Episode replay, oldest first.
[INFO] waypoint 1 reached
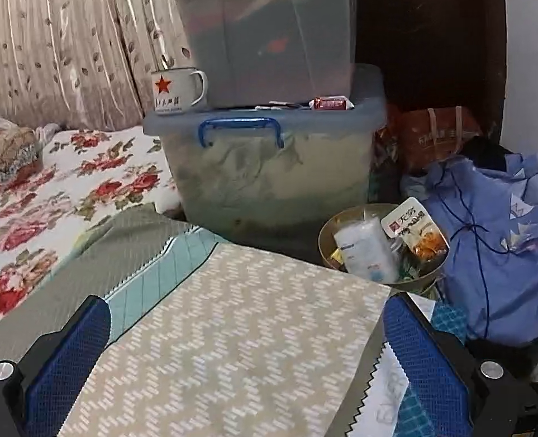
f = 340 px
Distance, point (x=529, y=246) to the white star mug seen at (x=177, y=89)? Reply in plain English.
The distance of point (x=529, y=246) from the white star mug seen at (x=177, y=89) is about 84.8 cm.
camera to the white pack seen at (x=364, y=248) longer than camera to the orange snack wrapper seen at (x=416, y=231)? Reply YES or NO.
NO
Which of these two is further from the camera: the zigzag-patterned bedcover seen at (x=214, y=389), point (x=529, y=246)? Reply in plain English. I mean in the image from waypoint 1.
Of the two, the zigzag-patterned bedcover seen at (x=214, y=389) and point (x=529, y=246), the farther is point (x=529, y=246).
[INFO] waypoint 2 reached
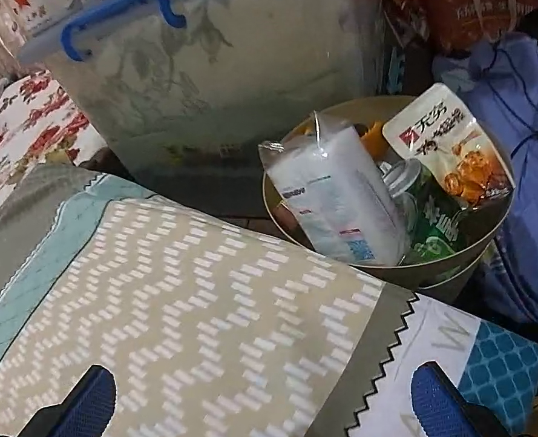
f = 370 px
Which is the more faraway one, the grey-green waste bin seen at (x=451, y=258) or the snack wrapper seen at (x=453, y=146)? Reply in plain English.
Given the grey-green waste bin seen at (x=451, y=258) and the snack wrapper seen at (x=453, y=146), the farther one from the lens is the snack wrapper.
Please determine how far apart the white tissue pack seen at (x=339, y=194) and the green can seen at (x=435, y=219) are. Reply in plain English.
A string stretched from the white tissue pack seen at (x=339, y=194) to the green can seen at (x=435, y=219) would measure 11.7 cm.
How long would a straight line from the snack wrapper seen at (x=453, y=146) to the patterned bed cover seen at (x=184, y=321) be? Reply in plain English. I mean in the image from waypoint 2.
The vector from the snack wrapper seen at (x=453, y=146) to the patterned bed cover seen at (x=184, y=321) has a length of 25.7 cm.
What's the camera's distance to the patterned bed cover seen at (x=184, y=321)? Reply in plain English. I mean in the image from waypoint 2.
The patterned bed cover seen at (x=184, y=321) sits 23.7 cm from the camera.
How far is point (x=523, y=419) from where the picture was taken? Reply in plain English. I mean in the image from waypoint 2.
Measured from the camera, point (x=523, y=419) is 13.8 cm away.
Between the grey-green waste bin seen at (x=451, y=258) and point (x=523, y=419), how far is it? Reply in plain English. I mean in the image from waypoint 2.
The vector from point (x=523, y=419) to the grey-green waste bin seen at (x=451, y=258) has a length of 11.3 cm.
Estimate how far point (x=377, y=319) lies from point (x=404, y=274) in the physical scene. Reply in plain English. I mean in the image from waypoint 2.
The distance of point (x=404, y=274) from point (x=377, y=319) is about 4.6 cm.
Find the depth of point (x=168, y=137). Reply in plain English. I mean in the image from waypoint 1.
The depth of point (x=168, y=137) is 64.9 cm.
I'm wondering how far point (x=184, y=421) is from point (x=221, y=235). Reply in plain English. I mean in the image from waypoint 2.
Point (x=221, y=235) and point (x=184, y=421) sit about 13.6 cm from each other.
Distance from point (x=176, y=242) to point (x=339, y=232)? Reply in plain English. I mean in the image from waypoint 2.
Point (x=176, y=242) lies at a distance from point (x=339, y=232) of about 12.8 cm.
